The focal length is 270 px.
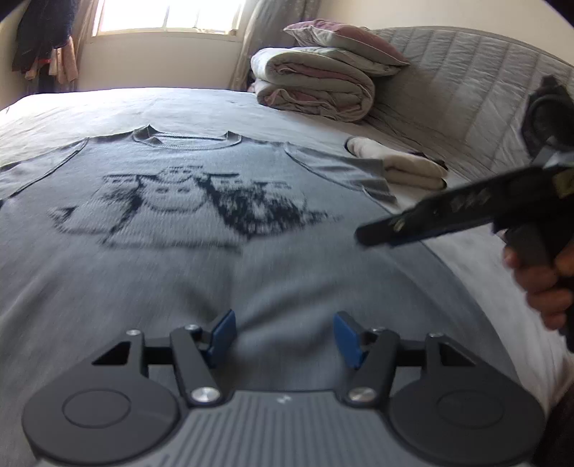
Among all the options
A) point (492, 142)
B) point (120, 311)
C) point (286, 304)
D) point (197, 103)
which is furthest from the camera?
point (197, 103)

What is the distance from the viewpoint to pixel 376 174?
45.7cm

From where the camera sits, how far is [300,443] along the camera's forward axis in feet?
0.149

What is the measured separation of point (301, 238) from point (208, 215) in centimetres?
8.5

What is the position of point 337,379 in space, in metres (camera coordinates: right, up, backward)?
(0.030, -0.068, -0.132)

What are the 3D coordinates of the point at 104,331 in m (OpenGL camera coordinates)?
(-0.098, -0.042, -0.119)

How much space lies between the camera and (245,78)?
75.56 inches

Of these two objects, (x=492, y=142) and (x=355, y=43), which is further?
(x=355, y=43)

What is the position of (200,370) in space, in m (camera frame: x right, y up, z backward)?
(-0.024, -0.034, -0.072)

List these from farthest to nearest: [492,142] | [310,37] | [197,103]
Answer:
[310,37], [197,103], [492,142]

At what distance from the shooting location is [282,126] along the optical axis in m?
0.647

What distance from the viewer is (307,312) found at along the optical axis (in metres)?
0.168

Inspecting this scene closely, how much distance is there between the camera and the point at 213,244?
0.662 feet

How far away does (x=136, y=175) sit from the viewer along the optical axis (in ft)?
0.878

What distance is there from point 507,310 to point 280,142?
0.482 m

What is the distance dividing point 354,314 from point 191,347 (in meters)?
0.120

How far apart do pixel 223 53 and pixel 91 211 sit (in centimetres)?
240.6

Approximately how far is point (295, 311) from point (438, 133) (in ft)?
3.125

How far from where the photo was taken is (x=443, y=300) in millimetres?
211

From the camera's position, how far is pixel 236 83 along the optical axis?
1.955m

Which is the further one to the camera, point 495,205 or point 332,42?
point 332,42

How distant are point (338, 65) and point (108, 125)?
0.887 meters
